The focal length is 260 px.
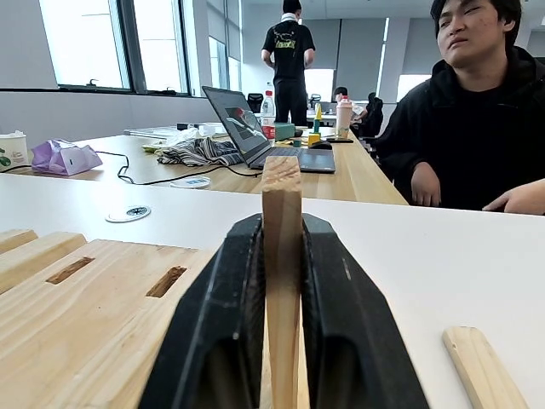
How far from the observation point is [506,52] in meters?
0.70

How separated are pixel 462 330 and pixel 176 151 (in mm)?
707

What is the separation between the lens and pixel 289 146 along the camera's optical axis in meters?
1.06

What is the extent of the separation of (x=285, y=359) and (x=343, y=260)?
58 mm

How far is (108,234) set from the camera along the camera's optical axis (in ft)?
0.93

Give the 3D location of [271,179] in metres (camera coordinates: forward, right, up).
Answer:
(0.085, -0.003, 0.011)

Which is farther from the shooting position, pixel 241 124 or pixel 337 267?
pixel 241 124

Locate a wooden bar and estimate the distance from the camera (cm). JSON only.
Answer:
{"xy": [283, 183], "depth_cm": 8.3}

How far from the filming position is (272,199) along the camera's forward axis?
0.08 metres

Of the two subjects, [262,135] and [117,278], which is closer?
[117,278]

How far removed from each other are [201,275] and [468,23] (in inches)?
36.23

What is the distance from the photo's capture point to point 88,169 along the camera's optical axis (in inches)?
25.19

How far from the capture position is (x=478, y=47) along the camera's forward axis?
26.47 inches

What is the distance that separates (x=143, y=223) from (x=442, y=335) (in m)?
0.32

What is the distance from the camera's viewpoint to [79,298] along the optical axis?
6.44 inches

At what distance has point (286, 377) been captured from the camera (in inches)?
4.15

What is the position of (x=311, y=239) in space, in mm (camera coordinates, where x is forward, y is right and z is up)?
(78, 10, -9)

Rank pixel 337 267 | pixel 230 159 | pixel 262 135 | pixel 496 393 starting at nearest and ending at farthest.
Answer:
pixel 337 267, pixel 496 393, pixel 230 159, pixel 262 135
